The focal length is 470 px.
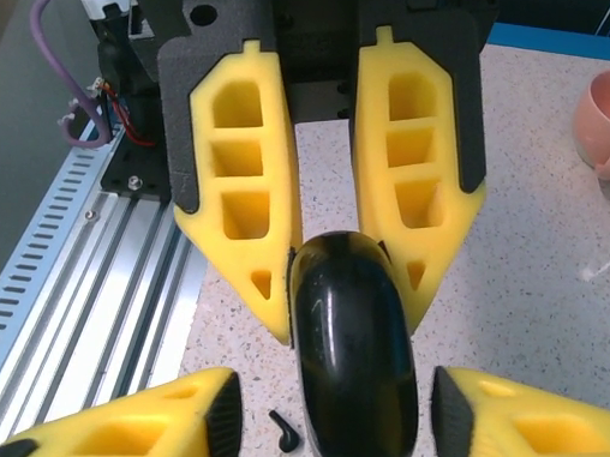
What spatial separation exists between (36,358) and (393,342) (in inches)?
15.11

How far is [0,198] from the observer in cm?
46.4

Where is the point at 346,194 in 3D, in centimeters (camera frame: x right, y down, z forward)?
(4.3, -3.5, 48.2)

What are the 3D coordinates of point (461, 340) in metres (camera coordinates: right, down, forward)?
(0.135, 0.096, 0.398)

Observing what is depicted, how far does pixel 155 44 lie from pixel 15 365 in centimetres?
34.6

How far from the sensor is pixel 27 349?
383 mm

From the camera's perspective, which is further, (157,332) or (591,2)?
(591,2)

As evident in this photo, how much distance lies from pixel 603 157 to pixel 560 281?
0.495 feet

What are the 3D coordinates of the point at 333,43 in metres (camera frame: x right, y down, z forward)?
(0.008, -0.052, 0.129)

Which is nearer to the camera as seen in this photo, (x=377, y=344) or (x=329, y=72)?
(x=377, y=344)

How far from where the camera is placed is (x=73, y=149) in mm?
503

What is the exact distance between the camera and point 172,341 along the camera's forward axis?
391 mm

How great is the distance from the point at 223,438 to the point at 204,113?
6.4 centimetres

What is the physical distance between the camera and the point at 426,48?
9.9 centimetres

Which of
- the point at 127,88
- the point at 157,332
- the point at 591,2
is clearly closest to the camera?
the point at 157,332

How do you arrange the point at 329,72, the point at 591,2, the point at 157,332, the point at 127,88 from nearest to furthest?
the point at 329,72 < the point at 157,332 < the point at 127,88 < the point at 591,2

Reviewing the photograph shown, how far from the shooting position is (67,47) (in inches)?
23.65

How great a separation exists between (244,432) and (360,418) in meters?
0.30

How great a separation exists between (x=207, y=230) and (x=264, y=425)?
0.967ft

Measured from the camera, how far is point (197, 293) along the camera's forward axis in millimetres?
417

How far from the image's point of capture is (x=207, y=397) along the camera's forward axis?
0.08 metres

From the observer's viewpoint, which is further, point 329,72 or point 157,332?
point 157,332

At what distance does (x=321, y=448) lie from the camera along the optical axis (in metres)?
0.08
